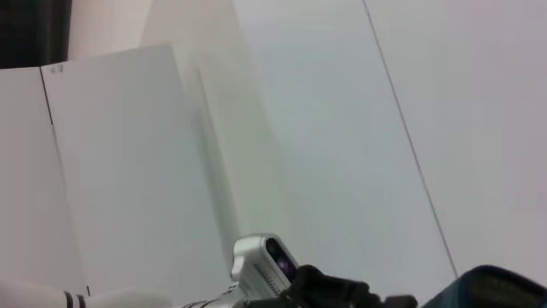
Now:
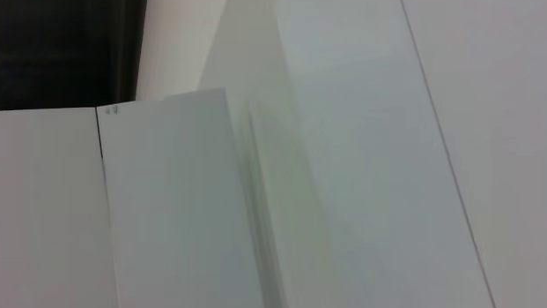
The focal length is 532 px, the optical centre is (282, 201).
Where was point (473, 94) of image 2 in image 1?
[408, 31]
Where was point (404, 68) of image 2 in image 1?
[347, 11]
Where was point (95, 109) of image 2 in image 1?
[39, 69]
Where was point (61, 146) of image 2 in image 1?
[7, 107]
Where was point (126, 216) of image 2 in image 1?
[81, 173]
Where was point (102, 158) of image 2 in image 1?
[51, 117]
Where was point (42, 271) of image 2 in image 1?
[1, 231]
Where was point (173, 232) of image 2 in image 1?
[130, 186]
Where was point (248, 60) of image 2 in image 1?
[193, 13]
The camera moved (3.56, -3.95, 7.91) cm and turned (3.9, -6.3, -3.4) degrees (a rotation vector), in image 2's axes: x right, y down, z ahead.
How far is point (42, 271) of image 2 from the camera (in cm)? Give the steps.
In image 1: (1, 231)
Lens distortion: small
Corrected for the turn = (1, 231) rotated by (-3.9, 6.3, 3.4) degrees = (69, 251)
Shift in x = 69 - 42 = 27 px
Pixels from centre = 69 - 282 = -213 px
Depth = (focal length * move right - pixels from centre * move ahead) / shift = (532 * 3.56 - (-213) * 7.91) / 27 = (1893.92 - (-1684.83)) / 27 = 3578.75 / 27 = 132.5 cm
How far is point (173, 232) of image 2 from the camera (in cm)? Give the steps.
In image 1: (130, 186)
Lens distortion: small
Corrected for the turn = (130, 186) rotated by (-3.9, 6.3, 3.4) degrees = (192, 215)
Shift in x = 192 - 173 = 19 px
Pixels from centre = 192 - 282 = -90 px
Depth = (focal length * move right - pixels from centre * move ahead) / shift = (532 * 3.56 - (-90) * 7.91) / 19 = (1893.92 - (-711.9)) / 19 = 2605.82 / 19 = 137.1 cm
